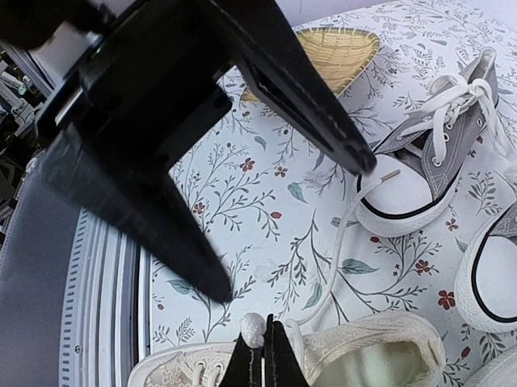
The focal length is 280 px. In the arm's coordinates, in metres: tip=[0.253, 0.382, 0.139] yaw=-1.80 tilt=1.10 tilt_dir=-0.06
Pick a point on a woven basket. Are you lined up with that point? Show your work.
Woven basket: at (340, 52)
Going straight down, the gripper lands at: (300, 343)
Gap right in the picture ≈ 0.099 m
Gap up in the picture ≈ 0.390 m
Picture right, in the arm's axes = (cos(yaw), sin(yaw)) = (cos(-1.80), sin(-1.80)) = (-0.227, -0.974)
Picture up, in the arm's axes = (-sin(yaw), cos(yaw)) = (0.974, -0.227)
Move = gap right × picture right + gap up × picture up = 0.099 × (-0.227, -0.974) + 0.390 × (0.974, -0.227) = (0.357, -0.185) m
New position = tip + move = (0.253, 0.382) + (0.357, -0.185) = (0.610, 0.197) m
Length of the move = √(0.357² + (-0.185)²) = 0.402 m
Lined up (within 0.02 m)? 0.402 ≥ 0.02, so no
